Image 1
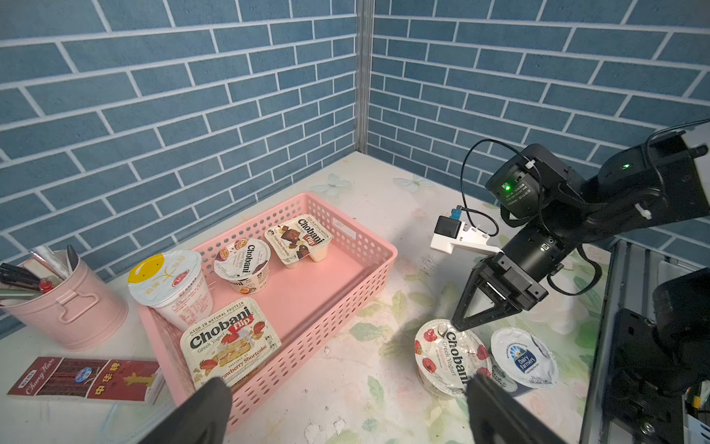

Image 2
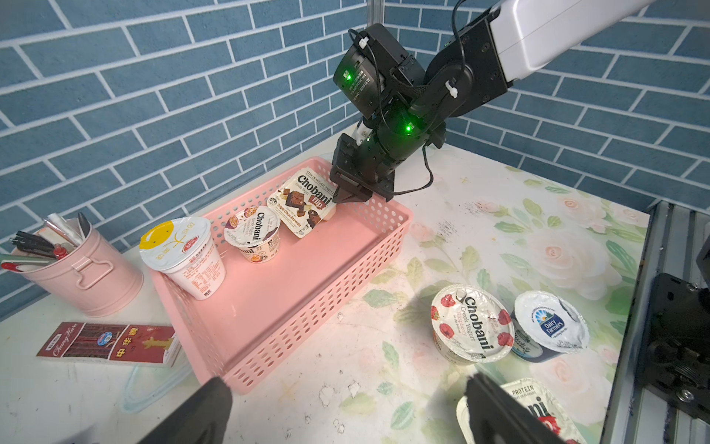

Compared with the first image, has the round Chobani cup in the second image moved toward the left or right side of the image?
right

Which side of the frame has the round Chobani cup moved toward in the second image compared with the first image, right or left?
right

